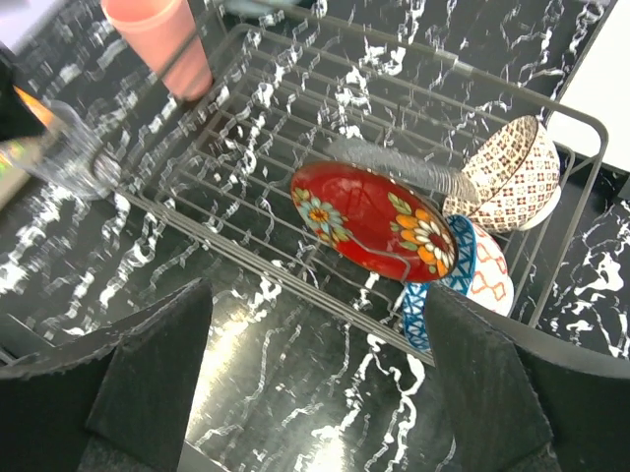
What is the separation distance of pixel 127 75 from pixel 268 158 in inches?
10.11

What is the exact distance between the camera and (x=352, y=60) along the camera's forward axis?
1.675ft

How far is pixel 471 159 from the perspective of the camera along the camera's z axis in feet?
1.323

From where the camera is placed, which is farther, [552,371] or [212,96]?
[212,96]

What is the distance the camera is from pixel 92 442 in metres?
0.072

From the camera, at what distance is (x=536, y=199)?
30.7 centimetres

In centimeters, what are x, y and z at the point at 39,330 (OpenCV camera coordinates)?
(-31.4, 10.2, 42.9)

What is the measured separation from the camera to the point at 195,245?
0.445 metres

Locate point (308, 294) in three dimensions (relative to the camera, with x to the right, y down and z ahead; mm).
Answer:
(-11, 58, 410)

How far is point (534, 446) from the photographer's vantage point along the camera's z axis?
0.237 feet

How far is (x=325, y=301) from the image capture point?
406 millimetres

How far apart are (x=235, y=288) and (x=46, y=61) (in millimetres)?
468

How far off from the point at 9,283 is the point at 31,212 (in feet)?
0.299

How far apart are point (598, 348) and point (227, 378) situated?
365mm

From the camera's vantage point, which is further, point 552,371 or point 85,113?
point 85,113

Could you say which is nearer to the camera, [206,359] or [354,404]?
[354,404]

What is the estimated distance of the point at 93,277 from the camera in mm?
444
